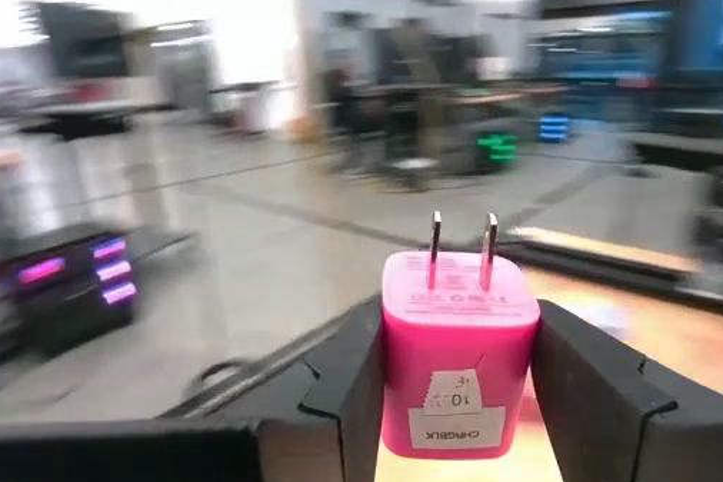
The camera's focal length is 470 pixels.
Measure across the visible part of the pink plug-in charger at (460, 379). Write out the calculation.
Physical size ~ 4.8 cm
Opposite edges: (460, 252), (460, 459)
Apparent size = 459 - 252 = 207 px
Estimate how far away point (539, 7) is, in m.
5.409
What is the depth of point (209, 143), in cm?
578.4
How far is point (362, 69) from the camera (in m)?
5.089
